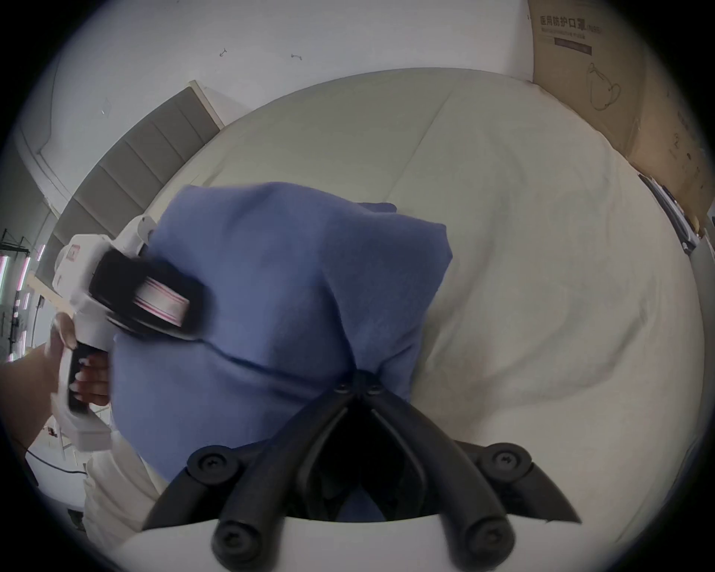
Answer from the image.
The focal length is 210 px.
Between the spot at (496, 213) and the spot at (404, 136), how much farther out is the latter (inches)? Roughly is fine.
3
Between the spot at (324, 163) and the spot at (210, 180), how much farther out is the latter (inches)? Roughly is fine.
4
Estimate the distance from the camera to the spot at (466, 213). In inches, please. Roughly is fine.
5
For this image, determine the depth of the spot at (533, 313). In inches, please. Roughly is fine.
3
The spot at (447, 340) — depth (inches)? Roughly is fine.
4
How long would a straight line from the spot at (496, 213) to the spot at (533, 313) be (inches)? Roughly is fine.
3
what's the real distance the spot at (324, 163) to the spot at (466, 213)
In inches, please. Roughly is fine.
6
